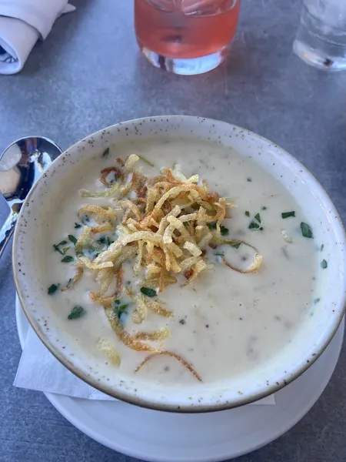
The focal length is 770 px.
camera to the creamy white soup at pixel (x=204, y=293) distance pls
Answer: 37.2 centimeters
Is the gap between the camera and the shredded potato topping at pixel (x=151, y=244) smaller than 90 centimeters? Answer yes or no.
Answer: Yes
In this photo, does the surface at (x=301, y=343) lie less than 80 centimeters from the point the shot was taken from? Answer yes or no.
Answer: Yes
What is the distance between the shredded potato topping at pixel (x=151, y=244) and the folded napkin at pixel (x=60, y=376), measured point to point?
Answer: 7.7 centimeters
What is the distance between the surface at (x=301, y=343) and the creamy white soup at pixel (x=204, y=293), measured point to point?
Answer: 5.2 centimeters
distance from camera to the surface at (x=157, y=319)?
Answer: 36.3 centimeters
How far off is the folded napkin at pixel (x=60, y=376) from whoever took this picture?
Answer: 36.8 centimeters
How far away from the viewer does the surface at (x=76, y=390) sit?
Answer: 36.5 centimeters
